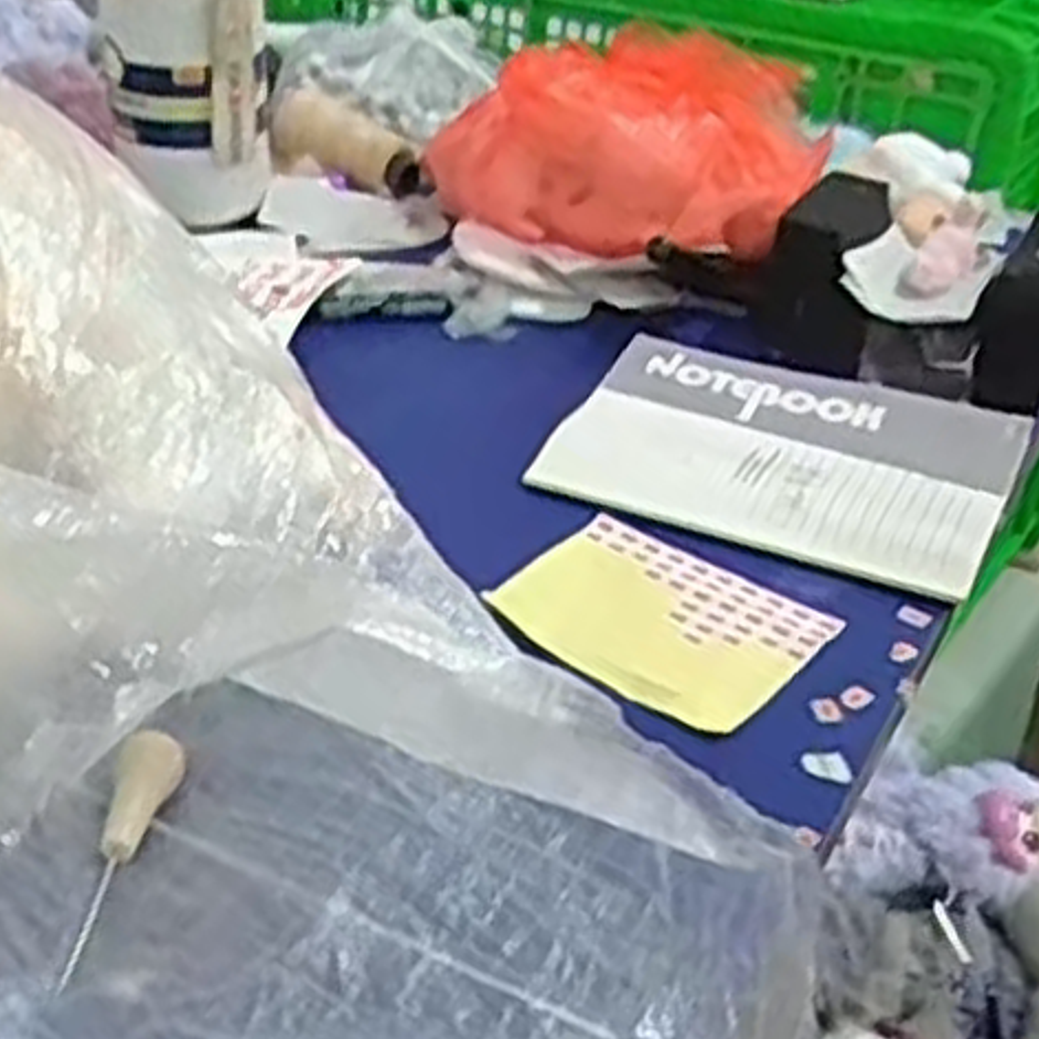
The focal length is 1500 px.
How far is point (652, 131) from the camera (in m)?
0.827
